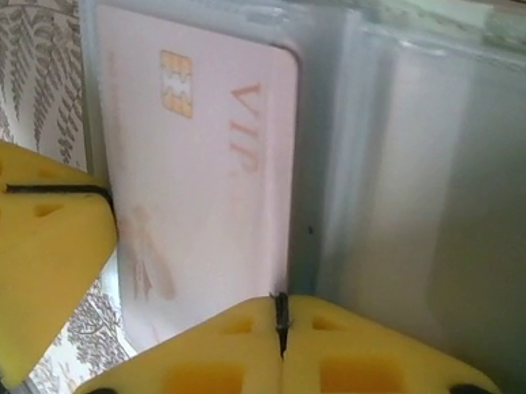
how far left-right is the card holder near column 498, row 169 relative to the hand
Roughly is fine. Looks like 3 centimetres right.
